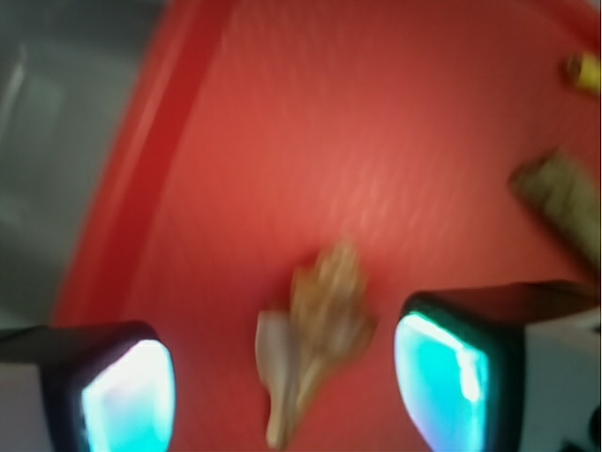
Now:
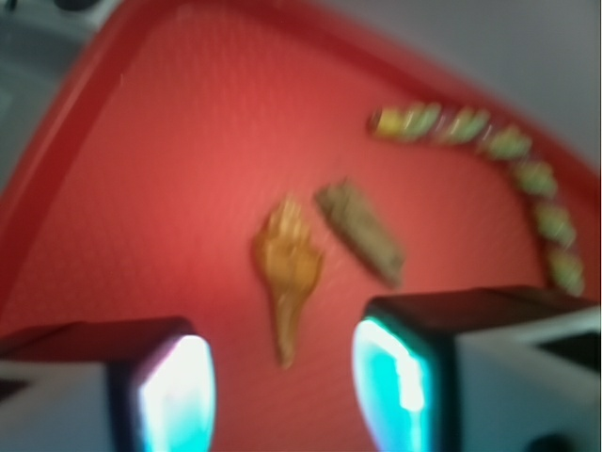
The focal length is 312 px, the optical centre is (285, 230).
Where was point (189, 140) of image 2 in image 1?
[335, 114]
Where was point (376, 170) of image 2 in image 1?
[587, 138]
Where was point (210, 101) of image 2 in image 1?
[357, 54]
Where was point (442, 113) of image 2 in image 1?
out of view
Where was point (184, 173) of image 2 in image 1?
[334, 161]
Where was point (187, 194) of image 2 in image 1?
[341, 190]
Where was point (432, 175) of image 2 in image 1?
out of view
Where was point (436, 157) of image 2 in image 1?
out of view
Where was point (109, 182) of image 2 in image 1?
[234, 182]
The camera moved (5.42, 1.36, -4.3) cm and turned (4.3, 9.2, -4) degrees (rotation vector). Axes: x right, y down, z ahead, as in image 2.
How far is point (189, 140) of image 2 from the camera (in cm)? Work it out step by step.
Same point in image 1: (335, 114)
Lens distortion: small
Without the rotation = (335, 114) rotated by (-4.3, -9.2, 4) degrees = (291, 143)
Parallax in x = 291 - 189 = 102 px
Pixels from centre = 291 - 285 = 6 px
Depth = (focal length * move right - pixels from centre * move ahead) / parallax = (312 * 5.42 - 6 * (-4.3)) / 102 = (1691.04 - (-25.8)) / 102 = 1716.84 / 102 = 16.8 cm
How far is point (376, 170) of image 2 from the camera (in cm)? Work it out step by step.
Same point in image 1: (587, 138)
Lens distortion: too large to triangulate
Estimated depth ~ 17.7 cm
